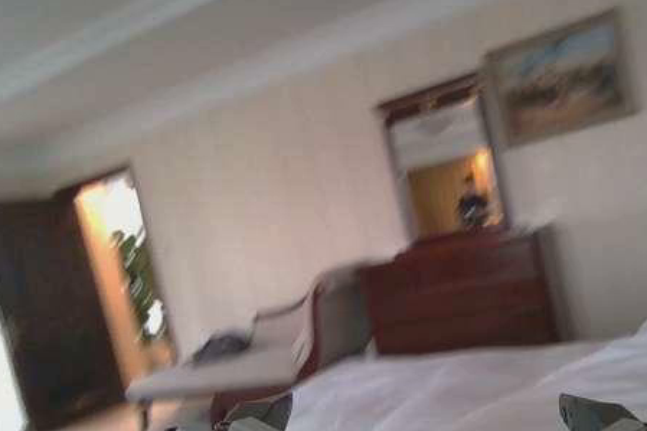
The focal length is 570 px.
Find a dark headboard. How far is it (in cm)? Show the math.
Position in the image: (471, 289)
Edges: (367, 299), (548, 285)
Apparent size = √((548 - 367)² + (299 - 285)²) = 182 px
Actual size ≈ 108.5 cm
Distance = focal length × actual size / apparent size = 570 × 108.5 / 182 = 339.8 cm
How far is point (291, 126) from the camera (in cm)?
399.2
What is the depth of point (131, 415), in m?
4.566
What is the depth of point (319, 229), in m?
4.042
